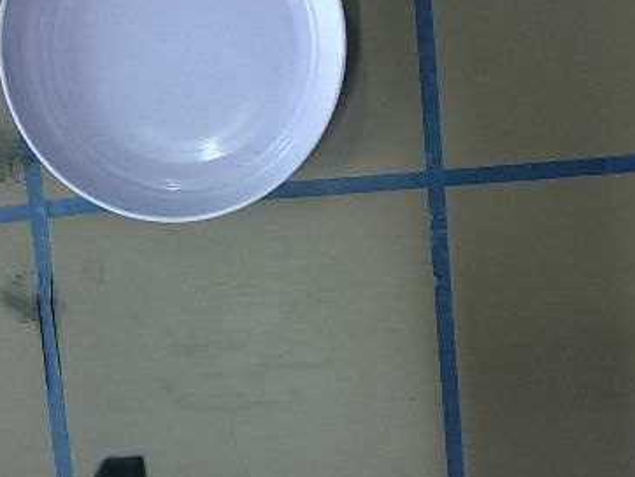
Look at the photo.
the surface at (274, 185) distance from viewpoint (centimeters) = 45.0
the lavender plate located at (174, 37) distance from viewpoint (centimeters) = 46.9
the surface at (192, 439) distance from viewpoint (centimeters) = 50.8
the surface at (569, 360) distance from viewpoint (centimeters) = 47.7
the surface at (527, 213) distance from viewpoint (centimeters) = 46.6
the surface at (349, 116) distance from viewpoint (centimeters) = 46.8
